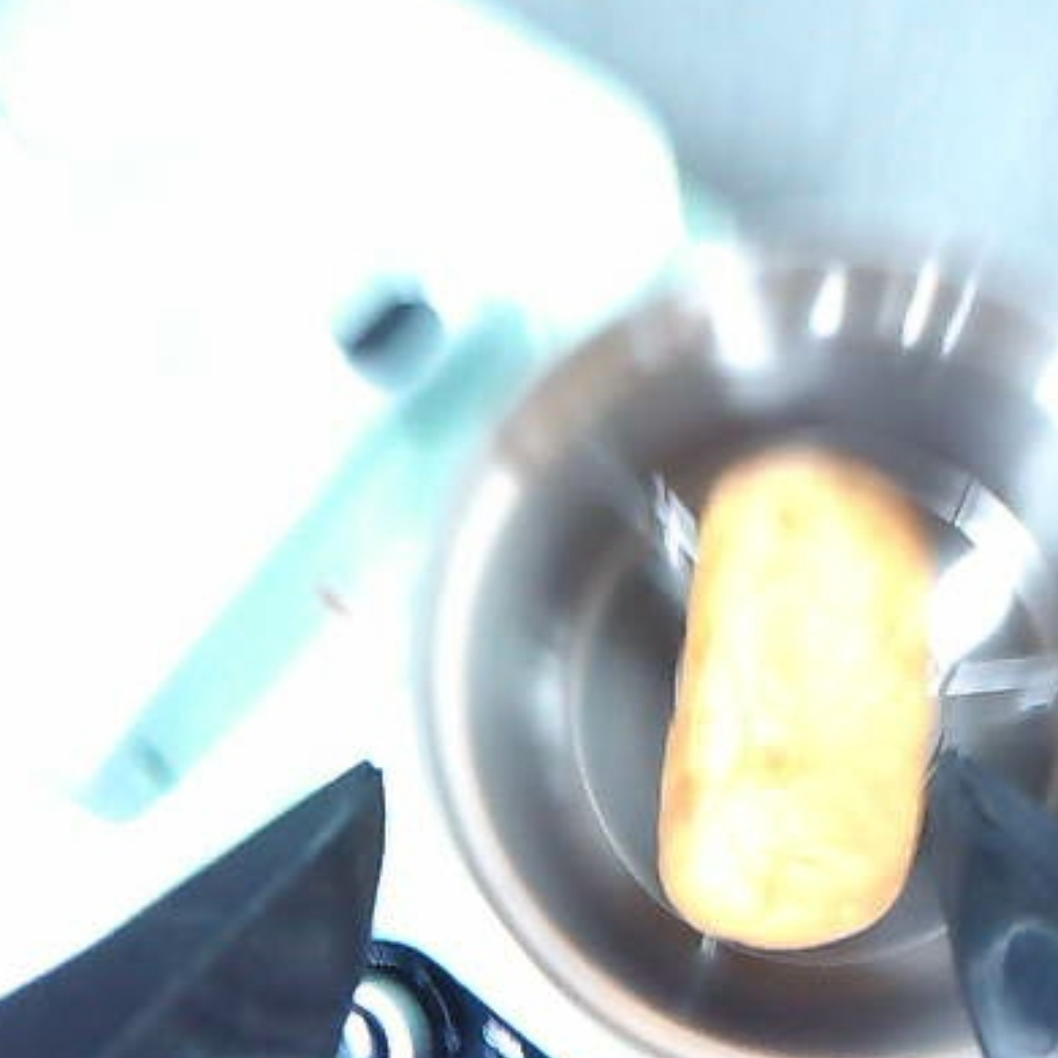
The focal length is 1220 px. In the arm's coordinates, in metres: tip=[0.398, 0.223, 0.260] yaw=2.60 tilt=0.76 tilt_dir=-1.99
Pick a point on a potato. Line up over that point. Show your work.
Potato: at (801, 739)
Going straight down, the gripper lands at: (721, 881)
Gap right in the image ≈ 0.015 m
Gap up in the image ≈ 0.023 m
Image right, in the arm's axes = (cos(yaw), sin(yaw)) = (cos(2.60), sin(2.60)) = (-0.857, 0.516)
Image up, in the arm's axes = (-sin(yaw), cos(yaw)) = (-0.516, -0.857)
Move = gap right × image right + gap up × image up = 0.015 × (-0.857, 0.516) + 0.023 × (-0.516, -0.857) = (-0.025, -0.012) m
New position = tip + move = (0.398, 0.223) + (-0.025, -0.012) = (0.373, 0.211) m
Length of the move = √((-0.025)² + (-0.012)²) = 0.028 m
Already lined up (within 0.02 m)? 0.028 ≥ 0.02, so no
